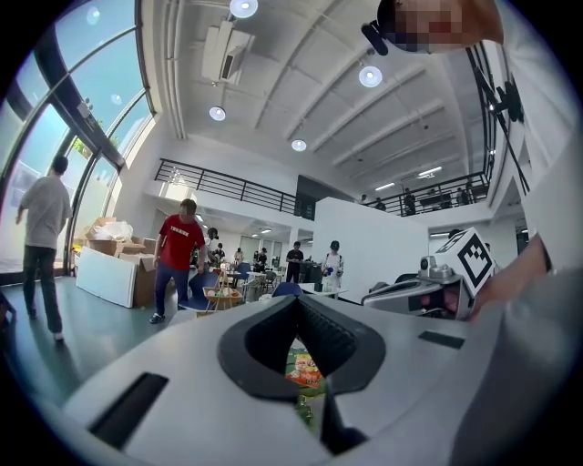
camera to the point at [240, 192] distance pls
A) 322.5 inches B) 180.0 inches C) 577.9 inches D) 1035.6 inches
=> B) 180.0 inches
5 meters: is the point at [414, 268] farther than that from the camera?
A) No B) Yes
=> A) No
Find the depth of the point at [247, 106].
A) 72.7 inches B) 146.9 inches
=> B) 146.9 inches
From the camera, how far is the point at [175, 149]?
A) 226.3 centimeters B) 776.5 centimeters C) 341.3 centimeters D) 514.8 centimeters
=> C) 341.3 centimeters
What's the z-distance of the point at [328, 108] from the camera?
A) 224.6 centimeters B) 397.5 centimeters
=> B) 397.5 centimeters
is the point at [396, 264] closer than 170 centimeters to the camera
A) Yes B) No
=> B) No
